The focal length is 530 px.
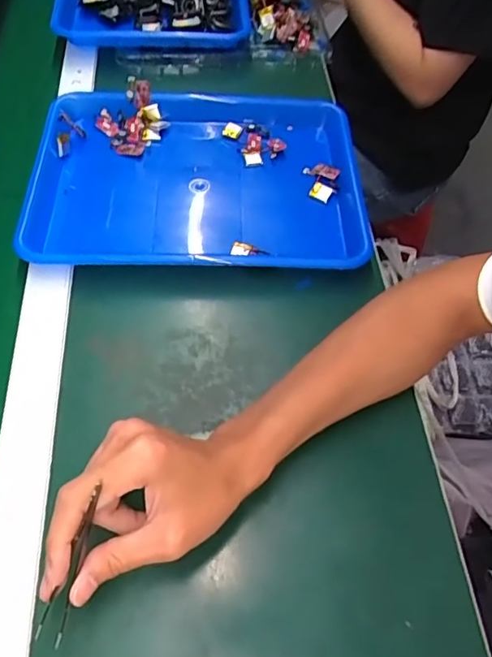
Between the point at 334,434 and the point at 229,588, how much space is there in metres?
0.136

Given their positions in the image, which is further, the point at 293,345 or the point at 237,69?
the point at 237,69

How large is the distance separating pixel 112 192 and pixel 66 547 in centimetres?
36.4

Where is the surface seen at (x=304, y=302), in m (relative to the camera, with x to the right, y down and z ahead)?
(0.055, -0.025, 0.501)

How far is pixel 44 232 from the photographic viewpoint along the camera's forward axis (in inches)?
19.36

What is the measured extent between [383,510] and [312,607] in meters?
0.088

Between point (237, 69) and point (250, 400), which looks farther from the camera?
point (237, 69)

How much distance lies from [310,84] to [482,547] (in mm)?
599

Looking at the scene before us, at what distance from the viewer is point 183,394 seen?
0.438m

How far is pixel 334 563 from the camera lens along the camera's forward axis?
380 mm

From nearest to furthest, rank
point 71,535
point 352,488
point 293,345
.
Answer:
point 71,535 → point 352,488 → point 293,345

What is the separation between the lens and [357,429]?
422 mm

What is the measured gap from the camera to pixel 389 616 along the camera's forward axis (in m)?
0.360

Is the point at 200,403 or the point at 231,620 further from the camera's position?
the point at 200,403

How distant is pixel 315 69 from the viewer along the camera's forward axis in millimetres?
697

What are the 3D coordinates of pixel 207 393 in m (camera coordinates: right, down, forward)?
(-0.032, 0.054, 0.441)

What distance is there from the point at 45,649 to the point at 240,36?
68.5 centimetres

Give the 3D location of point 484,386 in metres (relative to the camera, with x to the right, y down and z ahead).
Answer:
(0.346, 0.085, 0.769)

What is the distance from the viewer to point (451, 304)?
41.1 cm

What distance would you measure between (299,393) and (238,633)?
0.540 ft

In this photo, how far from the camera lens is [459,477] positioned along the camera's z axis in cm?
75.5

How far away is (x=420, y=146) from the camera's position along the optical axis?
34.37 inches

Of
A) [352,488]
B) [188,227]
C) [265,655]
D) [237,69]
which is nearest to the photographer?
[265,655]
